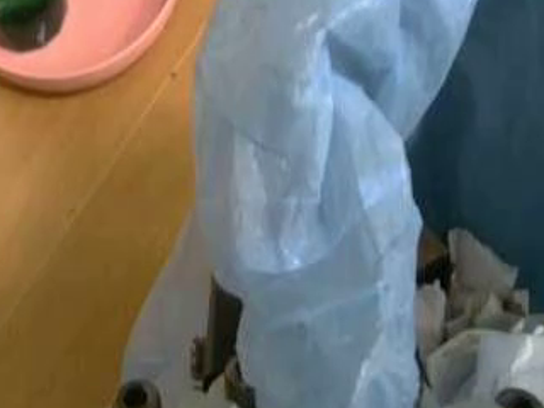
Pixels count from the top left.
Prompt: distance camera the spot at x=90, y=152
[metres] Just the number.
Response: 0.451

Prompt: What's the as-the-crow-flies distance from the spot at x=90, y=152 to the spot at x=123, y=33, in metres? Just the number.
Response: 0.090

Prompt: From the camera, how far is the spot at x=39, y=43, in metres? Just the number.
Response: 0.467

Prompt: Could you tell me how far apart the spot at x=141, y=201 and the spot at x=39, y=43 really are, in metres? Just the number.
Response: 0.140

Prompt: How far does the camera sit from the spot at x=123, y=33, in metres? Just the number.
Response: 0.486

